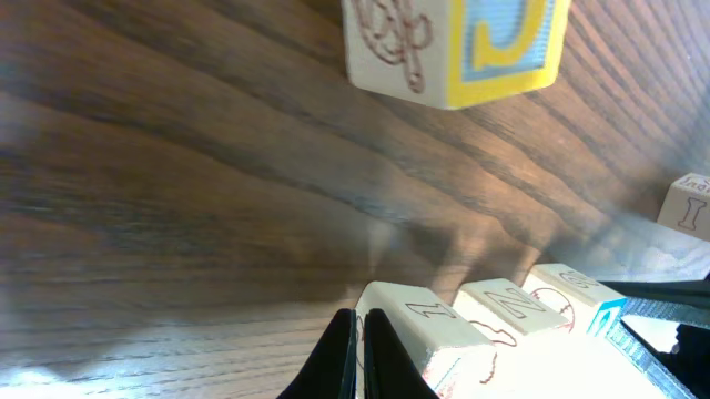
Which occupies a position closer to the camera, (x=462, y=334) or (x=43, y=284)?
(x=43, y=284)

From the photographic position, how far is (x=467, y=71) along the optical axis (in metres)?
0.057

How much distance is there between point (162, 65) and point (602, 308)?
17.3 cm

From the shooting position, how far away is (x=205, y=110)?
0.220 ft

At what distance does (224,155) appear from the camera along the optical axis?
7.2 centimetres

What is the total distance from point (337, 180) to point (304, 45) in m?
0.031

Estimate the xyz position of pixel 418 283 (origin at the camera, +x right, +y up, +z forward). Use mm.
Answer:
(21, -28, 123)

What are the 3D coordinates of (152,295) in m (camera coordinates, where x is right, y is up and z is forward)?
(-0.043, -0.020, 0.075)

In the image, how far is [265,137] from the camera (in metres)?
0.075

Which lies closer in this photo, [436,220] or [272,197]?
[272,197]

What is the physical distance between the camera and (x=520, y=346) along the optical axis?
4.50 inches

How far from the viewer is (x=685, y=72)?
17.4cm

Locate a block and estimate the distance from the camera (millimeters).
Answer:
[416, 321], 94 millimeters

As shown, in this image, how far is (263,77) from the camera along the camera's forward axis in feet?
0.231

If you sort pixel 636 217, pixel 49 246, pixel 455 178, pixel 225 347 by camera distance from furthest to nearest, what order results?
pixel 636 217, pixel 455 178, pixel 225 347, pixel 49 246

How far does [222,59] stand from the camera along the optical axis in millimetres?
65

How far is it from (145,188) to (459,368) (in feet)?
0.282

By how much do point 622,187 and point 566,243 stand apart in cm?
4.8
